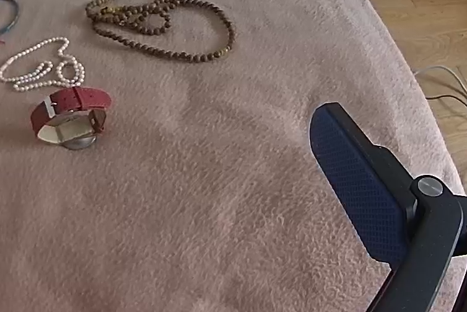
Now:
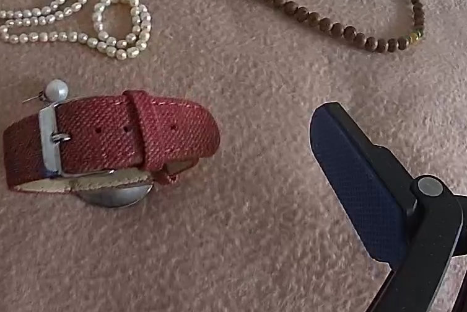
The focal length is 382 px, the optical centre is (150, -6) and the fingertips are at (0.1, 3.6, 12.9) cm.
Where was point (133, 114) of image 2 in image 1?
[75, 93]
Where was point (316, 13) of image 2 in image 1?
[164, 50]
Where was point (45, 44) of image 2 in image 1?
[37, 88]
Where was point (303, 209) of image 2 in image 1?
[165, 136]
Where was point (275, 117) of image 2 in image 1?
[146, 100]
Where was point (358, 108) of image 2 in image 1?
[193, 91]
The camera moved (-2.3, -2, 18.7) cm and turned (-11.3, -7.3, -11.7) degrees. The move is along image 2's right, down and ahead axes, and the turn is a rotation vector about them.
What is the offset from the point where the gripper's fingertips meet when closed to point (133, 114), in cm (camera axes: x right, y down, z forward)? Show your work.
Same point in image 1: (75, 93)
Lens distortion: small
Without the rotation = (75, 93) rotated by (11.3, 7.3, 11.7) degrees = (116, 3)
Disparity in y = 3 - 114 = -111 px
Pixels from centre = 3 - (-6) = 9 px
Depth = (focal length · move down - pixels from centre · move ahead) / disparity = (382 · (-2) - 9 · 18.7) / (-111) = (-764 - 168.3) / (-111) = -932.3 / (-111) = 8.4 cm
Right of the camera = (x - centre x) · depth / focal length = (133 - 150) · 8.4 / 382 = -0.4 cm
Down from the camera = (y - centre y) · depth / focal length = (114 - (-6)) · 8.4 / 382 = 2.6 cm
Offset = (right, down, depth) - fingertips = (-0.4, 2.6, 8.4) - (0.1, 3.6, 12.9) = (-0.5, -1.0, -4.5) cm
Is that point where the fingertips would close? no
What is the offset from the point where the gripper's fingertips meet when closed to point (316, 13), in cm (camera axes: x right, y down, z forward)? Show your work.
Same point in image 1: (164, 50)
Lens distortion: too large to triangulate
Estimated depth ≈ 16.3 cm
Right of the camera ≈ 7.6 cm
Down from the camera ≈ 0.9 cm
Offset = (right, down, depth) - fingertips = (7.6, 0.9, 16.3) - (0.1, 3.6, 12.9) = (7.5, -2.7, 3.4) cm
Is that point where the fingertips would close? no
